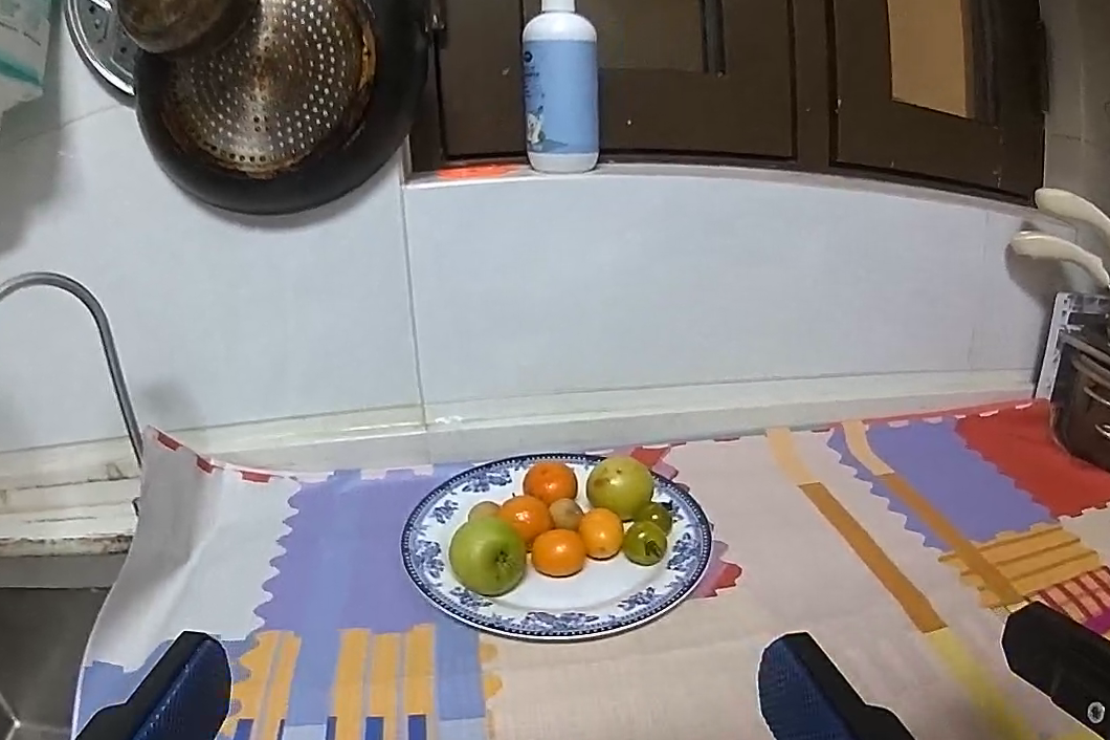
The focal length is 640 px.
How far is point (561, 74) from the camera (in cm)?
43.1
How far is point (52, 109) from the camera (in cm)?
38.7
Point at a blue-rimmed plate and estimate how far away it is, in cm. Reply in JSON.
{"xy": [608, 595], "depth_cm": 40.0}
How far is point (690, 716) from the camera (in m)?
0.31
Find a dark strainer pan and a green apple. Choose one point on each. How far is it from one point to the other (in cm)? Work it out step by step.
Dark strainer pan: at (278, 123), depth ≈ 39.0 cm
Green apple: at (487, 553), depth ≈ 39.3 cm
Gap in the image plane ≈ 32.8 cm
Depth gap = 39.3 - 39.0 = 0.3 cm
Distance = √(gap in the image plane² + depth gap²) = √(32.8² + 0.3²) = 32.8 cm
